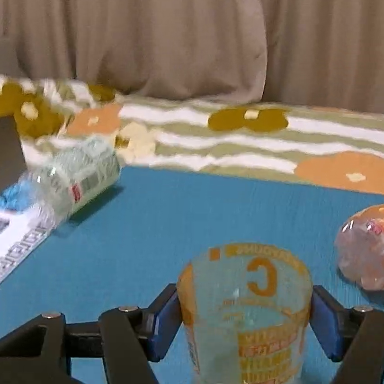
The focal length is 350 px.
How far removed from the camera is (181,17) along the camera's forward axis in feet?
3.991

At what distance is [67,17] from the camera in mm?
1373

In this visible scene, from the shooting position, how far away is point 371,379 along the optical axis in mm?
55

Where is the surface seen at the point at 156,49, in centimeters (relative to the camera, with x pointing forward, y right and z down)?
(131.0, -15.2, -55.7)

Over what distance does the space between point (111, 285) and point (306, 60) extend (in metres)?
1.127

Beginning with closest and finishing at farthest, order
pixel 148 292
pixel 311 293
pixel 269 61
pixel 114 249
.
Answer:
pixel 311 293, pixel 148 292, pixel 114 249, pixel 269 61

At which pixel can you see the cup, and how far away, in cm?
(245, 325), 10.9 cm

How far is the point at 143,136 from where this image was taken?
1167mm

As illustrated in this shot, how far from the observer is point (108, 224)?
0.365m

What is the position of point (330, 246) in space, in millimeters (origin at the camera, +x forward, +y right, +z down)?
(305, 126, 50)

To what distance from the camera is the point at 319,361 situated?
0.598 feet

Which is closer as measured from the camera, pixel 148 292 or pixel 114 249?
pixel 148 292

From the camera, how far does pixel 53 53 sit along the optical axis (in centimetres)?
145.8

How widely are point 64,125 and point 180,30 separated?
0.566 metres

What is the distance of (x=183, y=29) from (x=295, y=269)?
1.295 metres

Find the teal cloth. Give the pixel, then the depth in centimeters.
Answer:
[152, 240], 33.4 centimeters

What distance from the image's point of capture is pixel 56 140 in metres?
1.170

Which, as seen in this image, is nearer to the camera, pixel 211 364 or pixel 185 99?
pixel 211 364

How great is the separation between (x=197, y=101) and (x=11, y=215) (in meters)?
1.045
